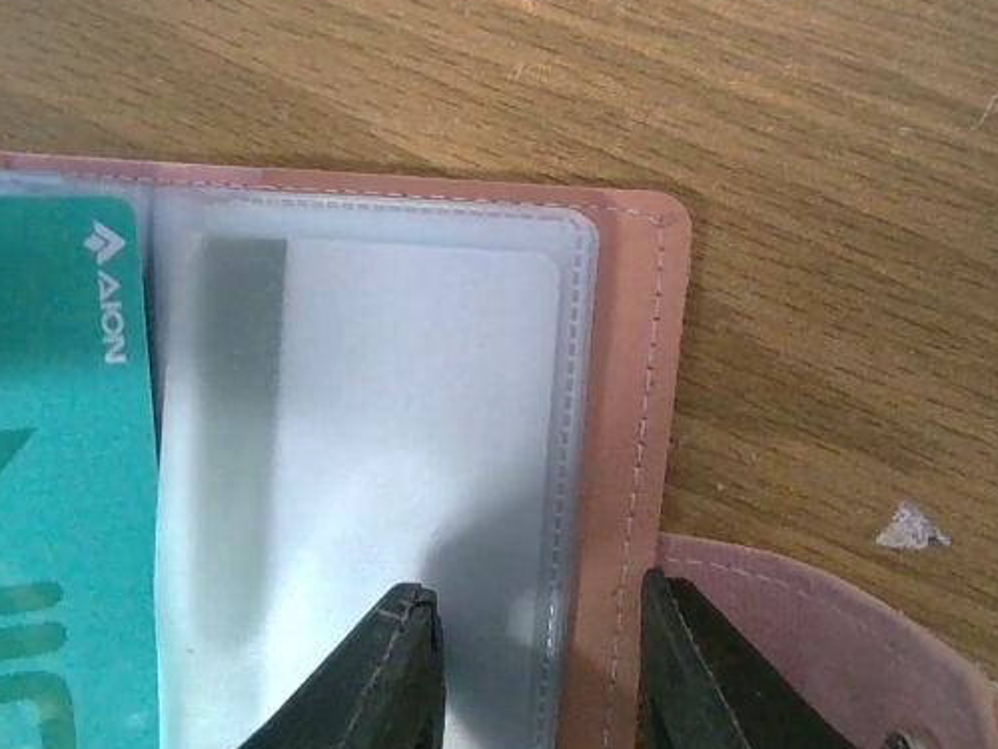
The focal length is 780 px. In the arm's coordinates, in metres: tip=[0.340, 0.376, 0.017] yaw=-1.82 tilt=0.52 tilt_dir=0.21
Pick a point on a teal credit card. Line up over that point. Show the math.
Teal credit card: at (28, 722)
Going straight down, the gripper lands at: (544, 625)
Error right in the image ≈ -0.066 m
Error up in the image ≈ -0.015 m
Image right, in the arm's axes = (cos(yaw), sin(yaw)) = (cos(-1.82), sin(-1.82)) = (-0.247, -0.969)
Image up, in the arm's axes = (-sin(yaw), cos(yaw)) = (0.969, -0.247)
Move = error right × image right + error up × image up = -0.066 × (-0.247, -0.969) + (-0.015) × (0.969, -0.247) = (0.002, 0.068) m
Target = tip + move = (0.340, 0.376) + (0.002, 0.068) = (0.342, 0.444) m
Length of the move = √(0.002² + 0.068²) = 0.068 m
Lined up before the move (within 0.02 m)? 0.068 ≥ 0.02, so no
